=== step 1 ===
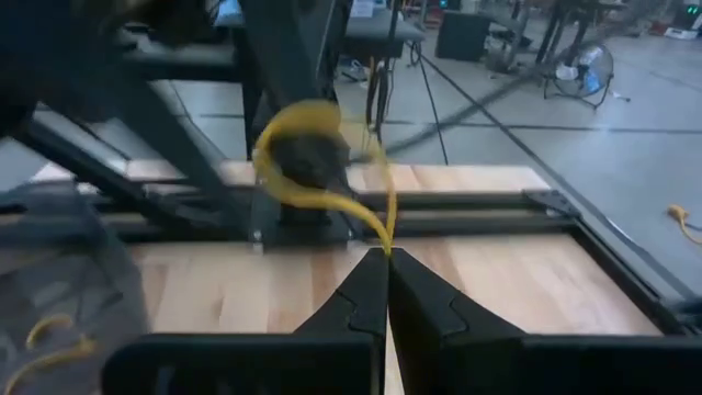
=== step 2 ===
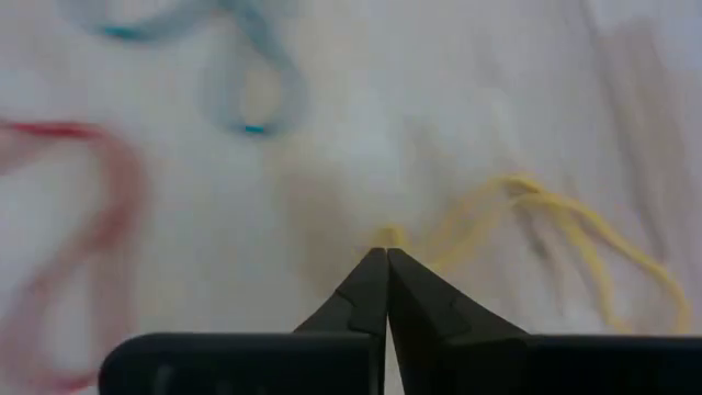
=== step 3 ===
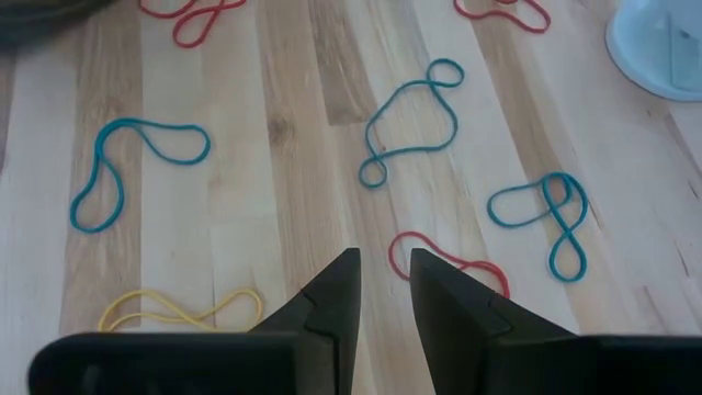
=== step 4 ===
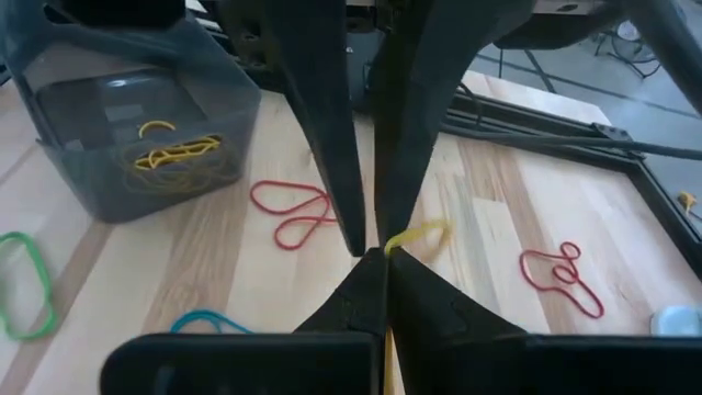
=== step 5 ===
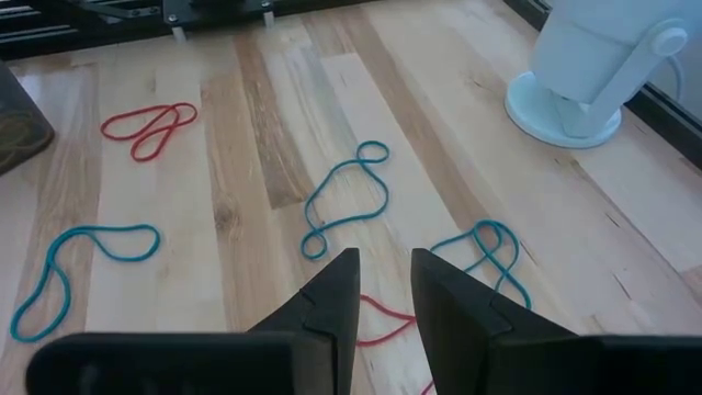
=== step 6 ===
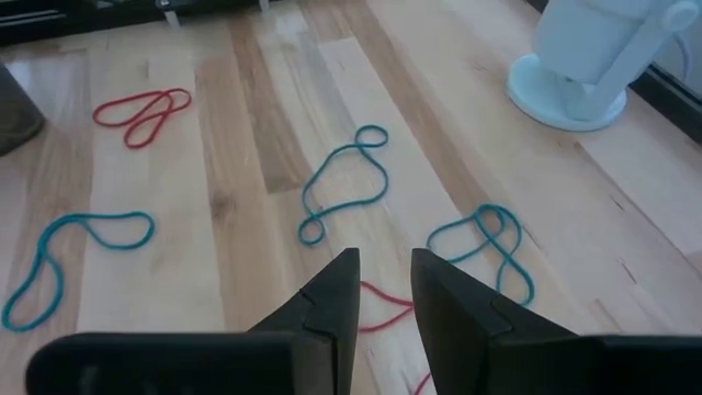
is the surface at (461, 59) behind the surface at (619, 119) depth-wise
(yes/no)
Yes.

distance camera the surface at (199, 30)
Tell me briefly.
Depth: 403 mm.

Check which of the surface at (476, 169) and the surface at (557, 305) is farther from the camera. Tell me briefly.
Farther: the surface at (476, 169)

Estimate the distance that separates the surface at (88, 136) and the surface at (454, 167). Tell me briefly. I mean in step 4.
Somewhere around 359 mm.

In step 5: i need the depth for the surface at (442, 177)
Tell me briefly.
It's 298 mm away.

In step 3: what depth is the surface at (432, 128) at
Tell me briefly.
I'd say 260 mm.

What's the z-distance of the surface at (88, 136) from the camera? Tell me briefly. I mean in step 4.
The depth is 300 mm.

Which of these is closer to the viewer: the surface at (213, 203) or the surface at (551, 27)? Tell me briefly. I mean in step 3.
The surface at (213, 203), by the look of it.

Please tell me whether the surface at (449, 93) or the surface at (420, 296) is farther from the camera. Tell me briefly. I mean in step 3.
I think the surface at (449, 93).

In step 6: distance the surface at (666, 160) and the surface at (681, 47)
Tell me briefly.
The distance is about 113 mm.

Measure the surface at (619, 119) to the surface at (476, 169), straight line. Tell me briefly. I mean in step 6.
154 mm

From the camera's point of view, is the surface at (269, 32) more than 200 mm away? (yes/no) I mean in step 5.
Yes.

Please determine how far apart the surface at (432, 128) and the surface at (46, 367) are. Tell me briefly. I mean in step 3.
Around 251 mm, point to point.

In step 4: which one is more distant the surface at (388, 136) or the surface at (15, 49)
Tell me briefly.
I'd go with the surface at (15, 49).

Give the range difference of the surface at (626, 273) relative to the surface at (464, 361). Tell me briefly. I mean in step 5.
About 180 mm further away.

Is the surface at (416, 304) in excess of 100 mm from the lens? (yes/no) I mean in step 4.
No.

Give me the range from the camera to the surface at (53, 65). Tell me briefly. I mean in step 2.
113 mm from the camera.

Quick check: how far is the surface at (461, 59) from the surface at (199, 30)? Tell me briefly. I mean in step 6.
Straight line: 295 mm.

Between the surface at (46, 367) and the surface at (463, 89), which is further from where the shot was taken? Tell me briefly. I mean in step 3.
The surface at (463, 89) is the farther one.

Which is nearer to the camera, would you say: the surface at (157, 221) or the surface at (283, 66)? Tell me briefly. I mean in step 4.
The surface at (283, 66) is in front.

